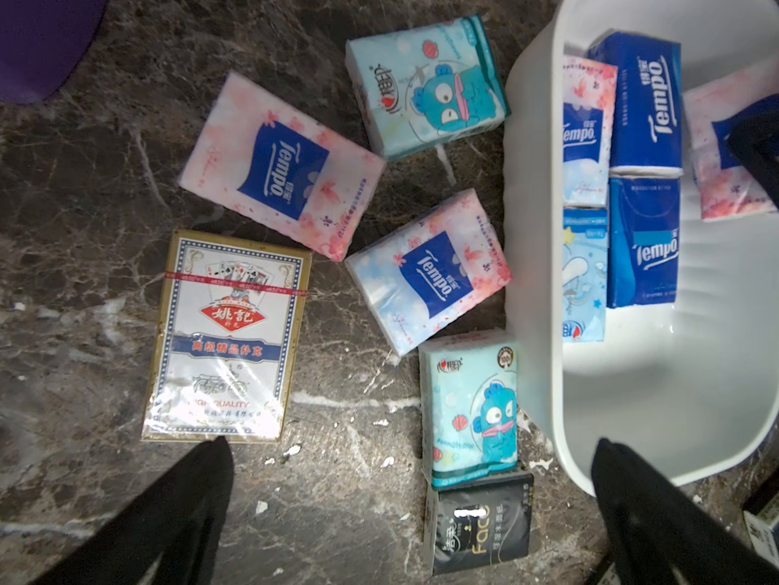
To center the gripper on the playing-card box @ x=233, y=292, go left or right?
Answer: left
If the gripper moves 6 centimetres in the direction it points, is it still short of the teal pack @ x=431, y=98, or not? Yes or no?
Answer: yes
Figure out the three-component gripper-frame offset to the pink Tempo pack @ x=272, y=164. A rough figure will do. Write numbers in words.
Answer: left six centimetres, up five centimetres, forward nine centimetres
